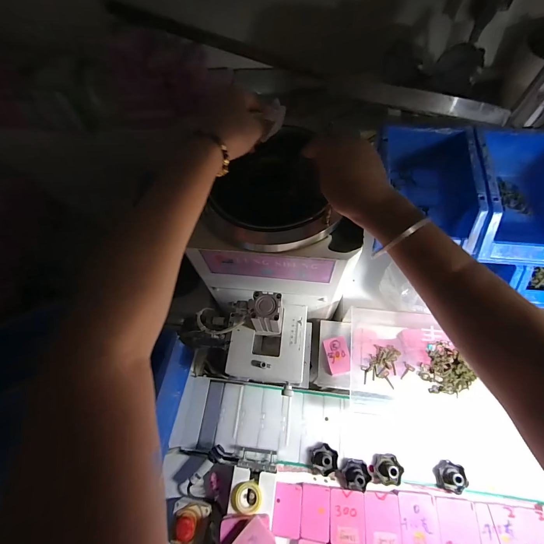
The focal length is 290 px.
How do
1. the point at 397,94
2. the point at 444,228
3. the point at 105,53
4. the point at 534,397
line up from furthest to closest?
1. the point at 105,53
2. the point at 444,228
3. the point at 397,94
4. the point at 534,397

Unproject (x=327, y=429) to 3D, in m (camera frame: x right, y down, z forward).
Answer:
(0.101, 0.284, 0.522)

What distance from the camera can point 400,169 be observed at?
1.477ft

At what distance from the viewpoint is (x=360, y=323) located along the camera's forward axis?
60.1cm

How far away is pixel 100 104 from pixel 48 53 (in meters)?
0.24

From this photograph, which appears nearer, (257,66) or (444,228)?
(444,228)

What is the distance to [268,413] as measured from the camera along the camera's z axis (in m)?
0.54

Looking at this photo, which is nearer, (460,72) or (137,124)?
(460,72)

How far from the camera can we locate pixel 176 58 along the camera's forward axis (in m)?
0.56

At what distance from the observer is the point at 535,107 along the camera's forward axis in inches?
14.92

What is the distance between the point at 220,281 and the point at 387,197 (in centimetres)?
34.0

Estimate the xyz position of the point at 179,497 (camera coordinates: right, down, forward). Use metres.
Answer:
(-0.158, 0.384, 0.494)

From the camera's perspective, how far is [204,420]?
55.4 centimetres

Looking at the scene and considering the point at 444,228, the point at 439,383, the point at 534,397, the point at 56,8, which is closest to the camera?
the point at 534,397

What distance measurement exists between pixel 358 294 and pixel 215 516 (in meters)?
0.48

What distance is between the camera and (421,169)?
0.44 metres

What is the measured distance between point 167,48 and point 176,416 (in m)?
0.69

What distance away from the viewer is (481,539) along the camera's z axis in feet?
1.44

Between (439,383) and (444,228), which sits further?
(439,383)

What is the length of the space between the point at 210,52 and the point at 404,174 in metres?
0.44

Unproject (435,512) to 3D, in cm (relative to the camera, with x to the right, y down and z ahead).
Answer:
(25.8, 37.9, 45.7)

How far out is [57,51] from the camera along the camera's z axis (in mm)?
621

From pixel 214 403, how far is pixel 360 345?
305mm
